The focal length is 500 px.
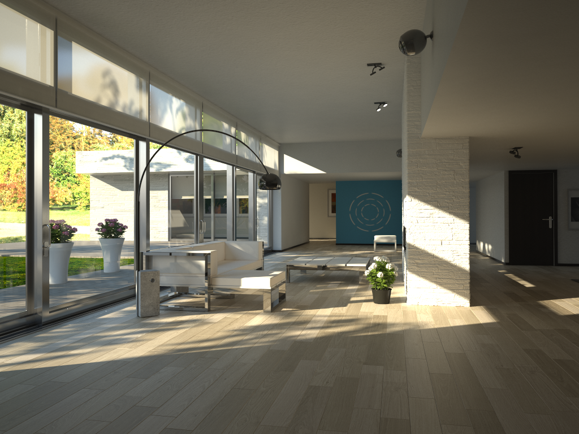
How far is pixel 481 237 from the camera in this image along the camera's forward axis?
43.0 feet

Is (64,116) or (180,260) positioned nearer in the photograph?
(64,116)

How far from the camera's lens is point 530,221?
10274mm

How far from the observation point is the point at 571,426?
2.50 m

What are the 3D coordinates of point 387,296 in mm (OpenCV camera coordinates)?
(1158, 1014, 5916)

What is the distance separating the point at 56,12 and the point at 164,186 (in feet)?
9.59

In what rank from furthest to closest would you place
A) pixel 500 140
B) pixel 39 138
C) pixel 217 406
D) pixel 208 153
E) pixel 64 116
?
pixel 208 153
pixel 500 140
pixel 64 116
pixel 39 138
pixel 217 406

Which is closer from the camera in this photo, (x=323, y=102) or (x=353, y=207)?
(x=323, y=102)

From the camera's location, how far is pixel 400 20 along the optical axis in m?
5.14

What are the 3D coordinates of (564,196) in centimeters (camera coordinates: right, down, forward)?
(554, -29, 1013)

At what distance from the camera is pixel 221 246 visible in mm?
7467

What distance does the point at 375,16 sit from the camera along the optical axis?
5.02 m

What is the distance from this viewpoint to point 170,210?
743 cm

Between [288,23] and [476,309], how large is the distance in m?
3.71

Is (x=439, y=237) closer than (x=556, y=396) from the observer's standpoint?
No

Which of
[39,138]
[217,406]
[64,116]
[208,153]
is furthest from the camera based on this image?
[208,153]

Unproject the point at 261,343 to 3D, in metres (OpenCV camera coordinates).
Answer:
(-0.23, 1.10, 4.14)

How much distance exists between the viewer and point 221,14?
4.99 metres

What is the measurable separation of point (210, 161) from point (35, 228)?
4.49 meters

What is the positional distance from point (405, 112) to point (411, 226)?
1563mm

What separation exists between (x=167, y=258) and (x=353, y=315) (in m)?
2.16

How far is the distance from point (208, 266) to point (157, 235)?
1.80 meters

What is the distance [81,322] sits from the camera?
494 cm
